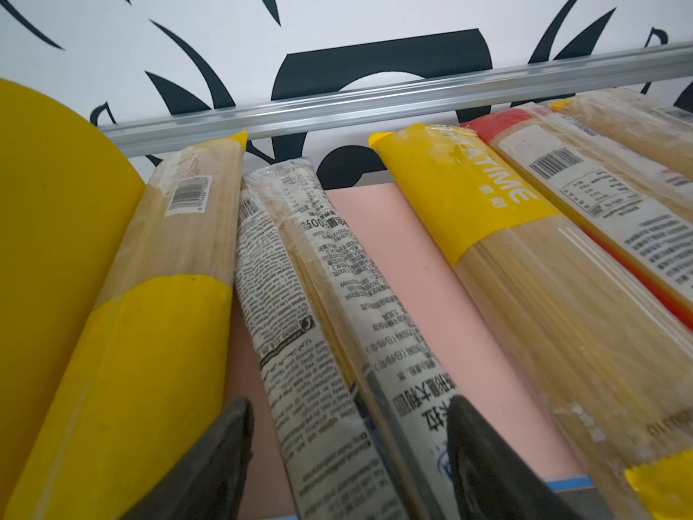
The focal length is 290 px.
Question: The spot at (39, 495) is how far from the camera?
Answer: About 0.098 m

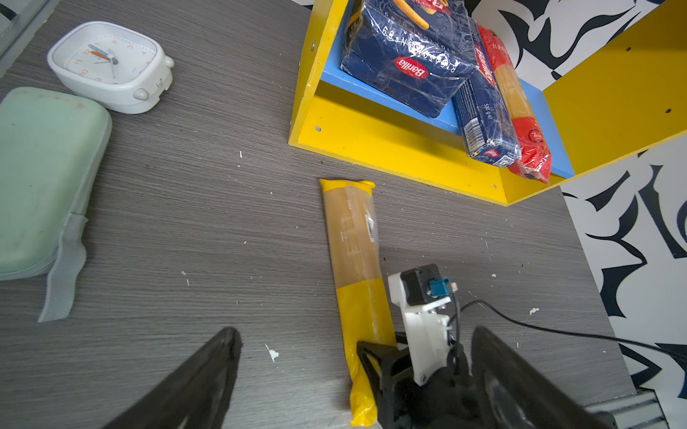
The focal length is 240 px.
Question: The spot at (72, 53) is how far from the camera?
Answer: About 0.264 m

